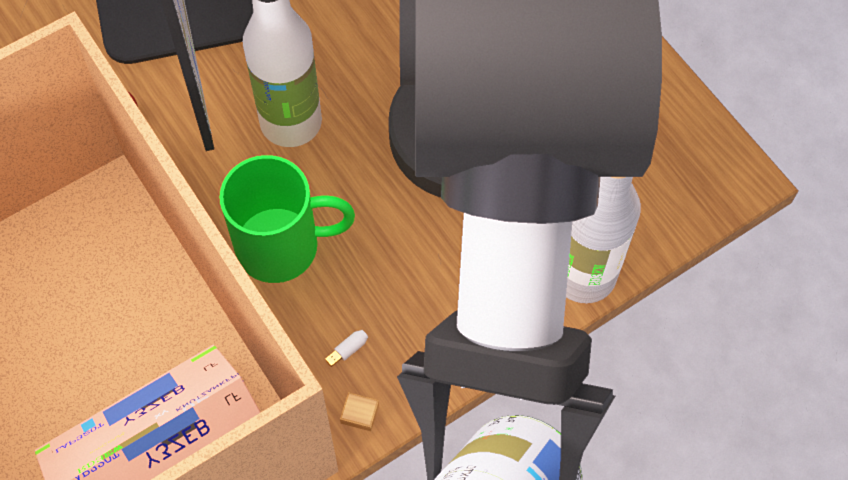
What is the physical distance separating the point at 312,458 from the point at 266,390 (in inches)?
4.80

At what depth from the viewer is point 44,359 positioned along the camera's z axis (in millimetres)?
1165

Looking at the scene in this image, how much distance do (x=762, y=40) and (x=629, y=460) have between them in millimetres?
777

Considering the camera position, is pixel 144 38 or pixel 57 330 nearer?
pixel 57 330

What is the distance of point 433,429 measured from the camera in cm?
74.9

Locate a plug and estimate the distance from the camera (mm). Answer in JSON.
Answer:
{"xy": [347, 347], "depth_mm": 1163}

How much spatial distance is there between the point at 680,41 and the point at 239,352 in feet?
4.24

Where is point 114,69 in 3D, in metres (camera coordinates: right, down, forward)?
(-0.304, -0.167, 1.296)

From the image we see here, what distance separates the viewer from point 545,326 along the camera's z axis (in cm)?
70.0

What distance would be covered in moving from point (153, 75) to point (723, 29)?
48.79 inches

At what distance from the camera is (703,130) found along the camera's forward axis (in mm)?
1271

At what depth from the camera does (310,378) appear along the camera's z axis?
3.056 feet

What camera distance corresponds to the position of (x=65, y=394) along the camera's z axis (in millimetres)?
1152

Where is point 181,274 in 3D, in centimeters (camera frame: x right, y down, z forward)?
(-22.0, 3.1, 120.1)

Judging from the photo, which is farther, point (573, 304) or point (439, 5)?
point (573, 304)

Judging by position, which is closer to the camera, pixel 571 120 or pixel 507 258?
pixel 571 120

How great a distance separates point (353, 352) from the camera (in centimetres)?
116.6

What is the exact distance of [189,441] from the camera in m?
1.06
